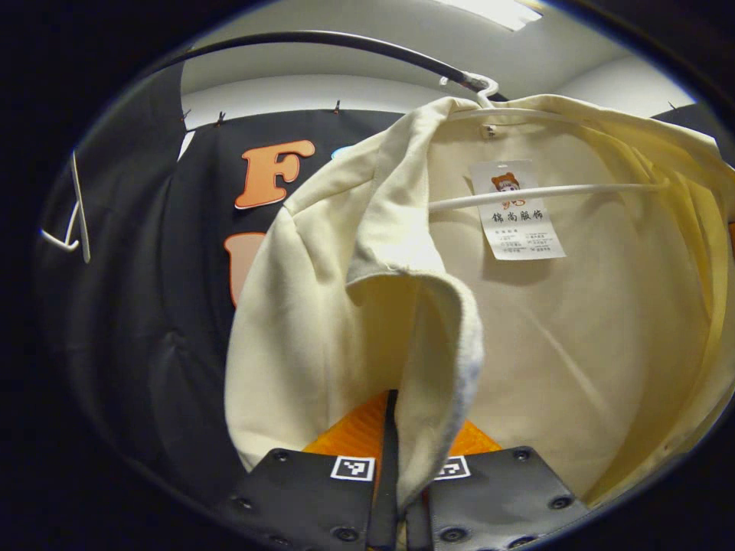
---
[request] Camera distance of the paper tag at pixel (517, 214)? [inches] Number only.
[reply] 5.7
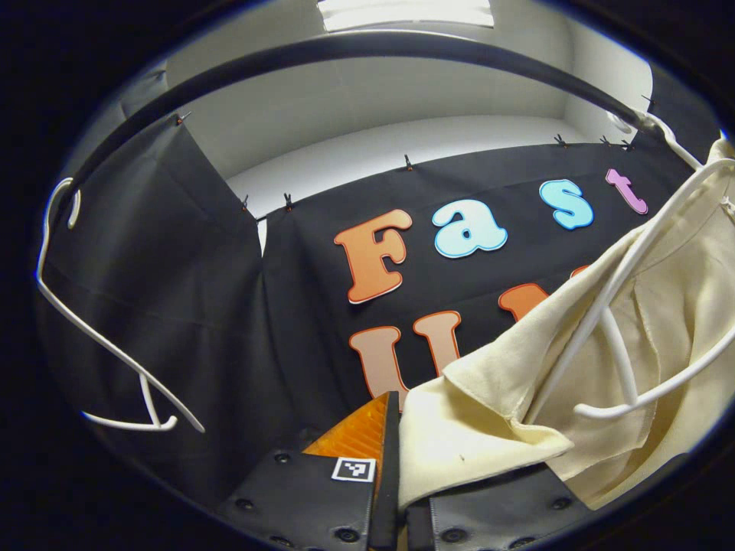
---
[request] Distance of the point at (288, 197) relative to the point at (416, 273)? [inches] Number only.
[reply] 30.0
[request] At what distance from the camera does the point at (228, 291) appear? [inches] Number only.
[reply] 28.1
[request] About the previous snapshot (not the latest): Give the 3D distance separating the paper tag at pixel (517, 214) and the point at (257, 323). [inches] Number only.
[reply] 7.8
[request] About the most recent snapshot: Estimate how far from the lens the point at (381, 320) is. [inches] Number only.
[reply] 26.6
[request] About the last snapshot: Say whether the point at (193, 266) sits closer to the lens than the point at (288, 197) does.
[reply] yes
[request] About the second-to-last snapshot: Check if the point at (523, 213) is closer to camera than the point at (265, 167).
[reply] yes
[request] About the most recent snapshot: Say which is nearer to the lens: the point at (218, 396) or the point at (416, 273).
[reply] point at (218, 396)
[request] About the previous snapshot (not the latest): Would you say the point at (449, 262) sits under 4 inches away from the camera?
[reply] no
